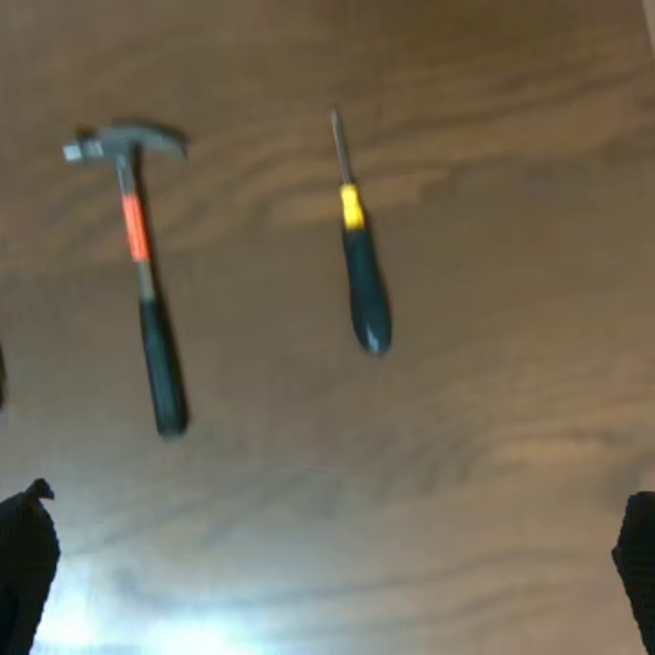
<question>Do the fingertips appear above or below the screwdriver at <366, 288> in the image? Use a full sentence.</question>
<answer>The fingertips appear below the screwdriver at <366, 288> in the image.</answer>
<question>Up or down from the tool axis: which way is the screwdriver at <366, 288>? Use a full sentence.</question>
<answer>In the end effector's frame, pointing straight at the screwdriver at <366, 288> requires the gripper to move down.</answer>
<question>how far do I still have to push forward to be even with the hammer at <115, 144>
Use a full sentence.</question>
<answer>Counting only the direction the gripper points, the hammer at <115, 144> is ahead of the jaw tips by 28.5 centimetres.</answer>
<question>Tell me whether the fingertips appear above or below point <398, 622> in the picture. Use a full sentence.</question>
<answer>In the picture, the fingertips are above point <398, 622>.</answer>
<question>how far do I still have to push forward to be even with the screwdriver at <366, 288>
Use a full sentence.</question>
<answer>Counting only the direction the gripper points, the screwdriver at <366, 288> is ahead of the jaw tips by 25.8 centimetres.</answer>
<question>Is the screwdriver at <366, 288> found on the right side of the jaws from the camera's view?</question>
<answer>Yes</answer>
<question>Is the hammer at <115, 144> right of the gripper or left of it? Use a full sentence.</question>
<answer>With the gripper as reference, the hammer at <115, 144> sits to the left.</answer>
